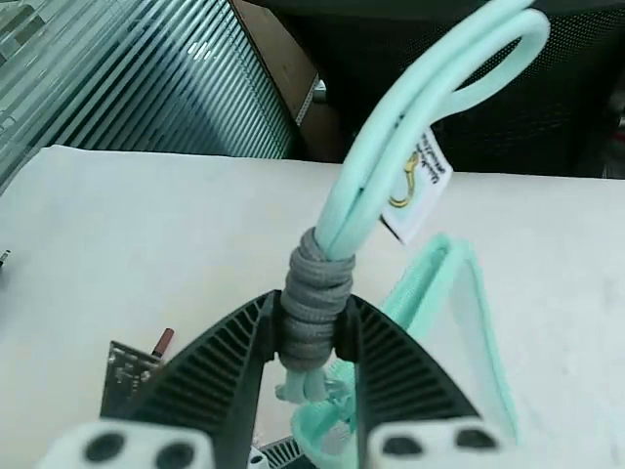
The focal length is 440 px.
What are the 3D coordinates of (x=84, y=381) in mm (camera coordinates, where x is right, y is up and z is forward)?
(-227, -140, 422)

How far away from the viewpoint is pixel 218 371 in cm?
9.6

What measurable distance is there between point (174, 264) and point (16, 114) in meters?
0.416

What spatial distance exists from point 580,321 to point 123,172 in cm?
52.8

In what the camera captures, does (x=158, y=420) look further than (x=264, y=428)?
No

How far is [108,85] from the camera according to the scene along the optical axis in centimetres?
80.6

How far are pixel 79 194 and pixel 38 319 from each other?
0.167 m

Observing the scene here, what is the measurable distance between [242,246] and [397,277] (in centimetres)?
16.6

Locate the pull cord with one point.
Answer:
(314, 287)

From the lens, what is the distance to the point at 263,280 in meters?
0.437

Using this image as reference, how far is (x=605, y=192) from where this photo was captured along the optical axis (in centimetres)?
41.0

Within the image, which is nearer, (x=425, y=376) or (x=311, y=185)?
(x=425, y=376)

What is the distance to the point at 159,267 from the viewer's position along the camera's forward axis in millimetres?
473

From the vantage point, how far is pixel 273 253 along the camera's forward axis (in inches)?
17.77

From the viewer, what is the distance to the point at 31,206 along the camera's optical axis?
56.7 centimetres

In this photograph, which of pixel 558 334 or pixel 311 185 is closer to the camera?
pixel 558 334

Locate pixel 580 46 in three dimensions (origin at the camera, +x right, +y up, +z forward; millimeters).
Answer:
(240, 175, 409)

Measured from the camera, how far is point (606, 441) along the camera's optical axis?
311 mm
